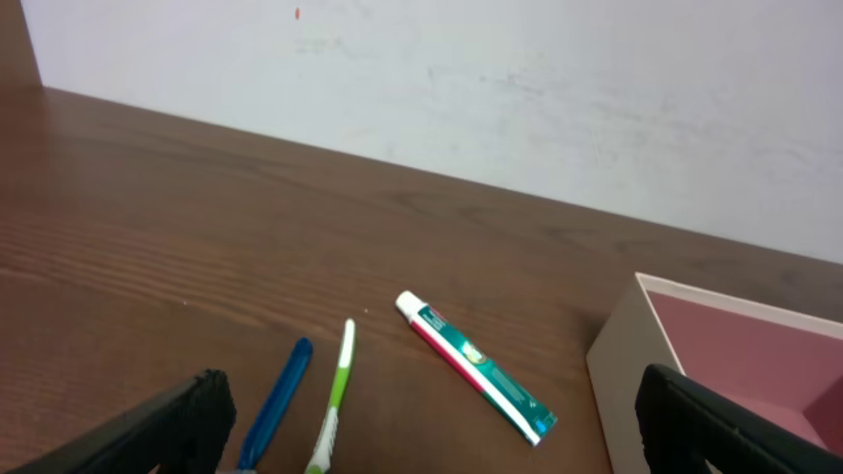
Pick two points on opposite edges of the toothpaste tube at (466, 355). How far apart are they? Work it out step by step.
Real size ≈ 14.5 cm
Edge pixels: (402, 292), (545, 432)
Apparent size = √((545 − 402)² + (432 − 292)²) = 200 px
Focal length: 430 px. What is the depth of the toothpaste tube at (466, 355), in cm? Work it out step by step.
Distance from the camera = focal length × real size / apparent size = 430 × 14.5 / 200 = 31.2 cm
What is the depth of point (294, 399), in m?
0.269
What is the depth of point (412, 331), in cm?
34.4
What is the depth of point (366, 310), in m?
0.353
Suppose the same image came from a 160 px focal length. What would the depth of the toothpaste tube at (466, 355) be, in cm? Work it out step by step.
Distance from the camera = focal length × real size / apparent size = 160 × 14.5 / 200 = 11.6 cm
